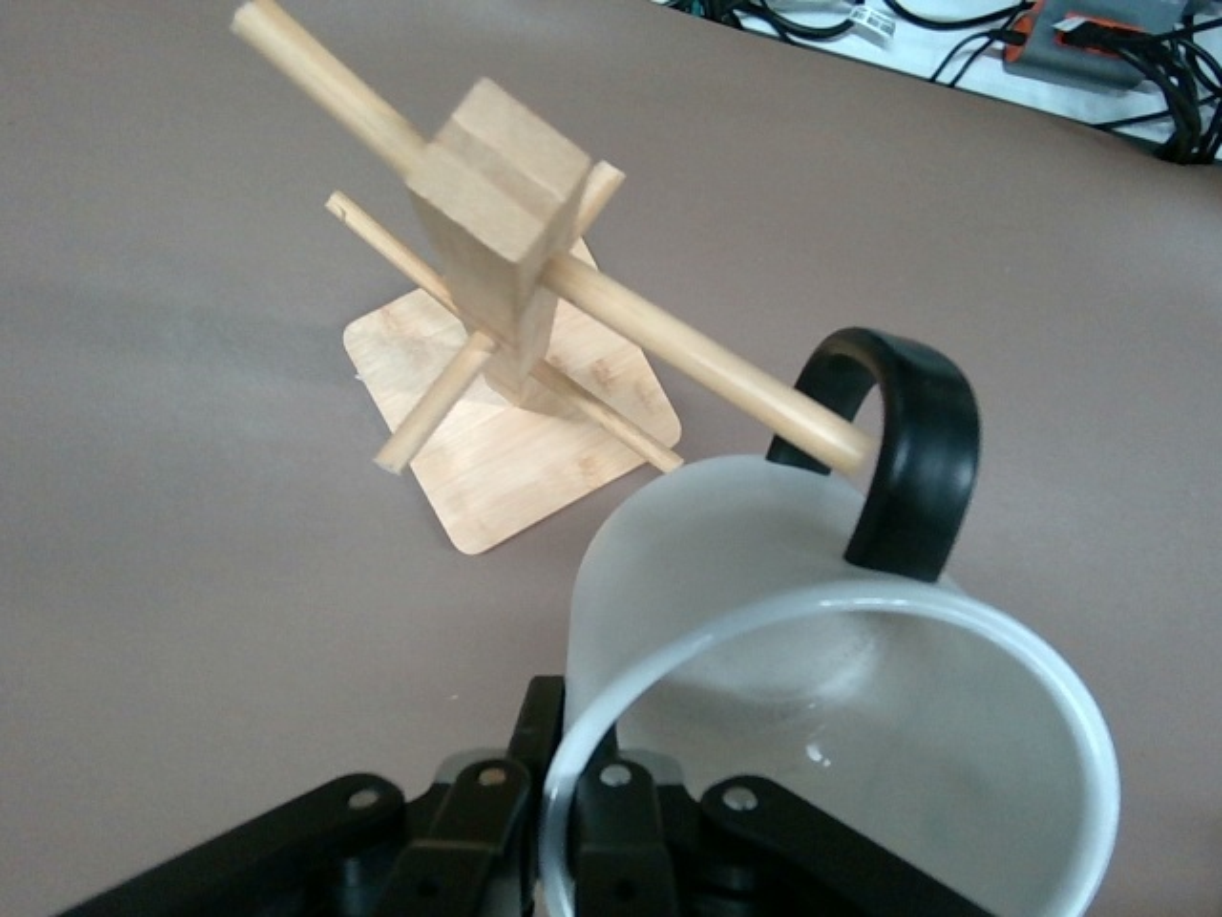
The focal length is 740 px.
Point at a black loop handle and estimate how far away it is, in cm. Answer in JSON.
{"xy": [919, 497], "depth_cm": 10.5}
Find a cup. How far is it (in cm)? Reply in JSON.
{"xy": [919, 705], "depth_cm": 16.5}
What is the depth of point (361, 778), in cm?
11.4
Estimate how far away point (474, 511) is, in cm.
45.5
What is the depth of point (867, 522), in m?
0.111
